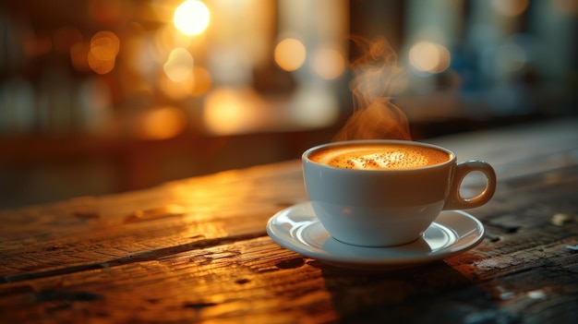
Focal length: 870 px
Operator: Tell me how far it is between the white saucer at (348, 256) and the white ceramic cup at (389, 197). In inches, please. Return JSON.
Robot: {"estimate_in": 1.8}
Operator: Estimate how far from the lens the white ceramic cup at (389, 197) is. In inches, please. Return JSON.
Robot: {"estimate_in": 21.4}
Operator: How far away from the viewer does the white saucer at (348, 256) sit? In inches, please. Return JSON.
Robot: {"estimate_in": 20.9}
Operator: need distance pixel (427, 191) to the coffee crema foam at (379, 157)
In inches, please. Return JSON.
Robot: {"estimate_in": 2.4}
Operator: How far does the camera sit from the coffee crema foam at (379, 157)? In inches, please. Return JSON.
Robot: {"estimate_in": 23.7}
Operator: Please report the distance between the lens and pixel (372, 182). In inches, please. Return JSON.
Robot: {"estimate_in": 21.3}
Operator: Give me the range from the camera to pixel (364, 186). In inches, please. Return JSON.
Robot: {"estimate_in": 21.4}
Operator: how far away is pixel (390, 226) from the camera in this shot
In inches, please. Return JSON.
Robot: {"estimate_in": 21.8}
